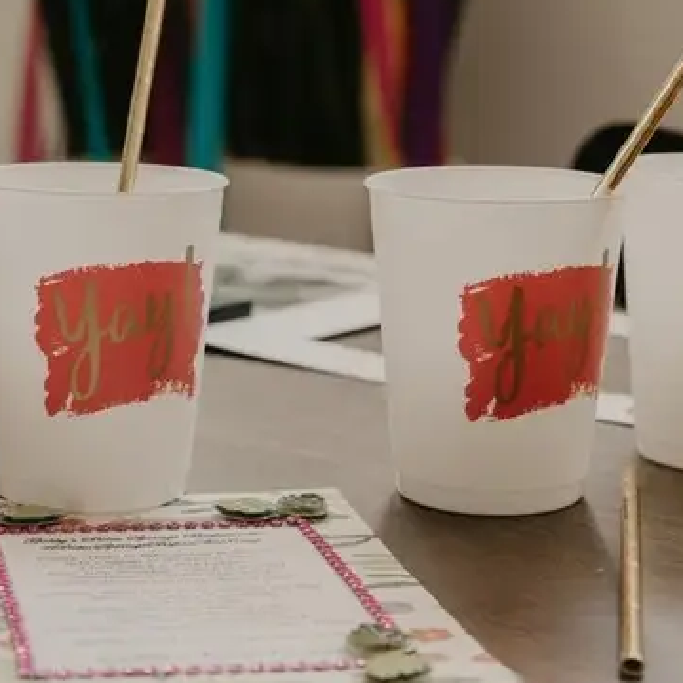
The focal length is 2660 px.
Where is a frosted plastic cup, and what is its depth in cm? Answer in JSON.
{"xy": [92, 326], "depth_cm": 87.1}
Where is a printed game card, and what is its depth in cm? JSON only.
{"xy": [193, 617], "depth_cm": 78.4}
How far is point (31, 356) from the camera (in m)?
0.876
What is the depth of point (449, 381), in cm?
90.2
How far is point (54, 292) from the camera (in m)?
0.868
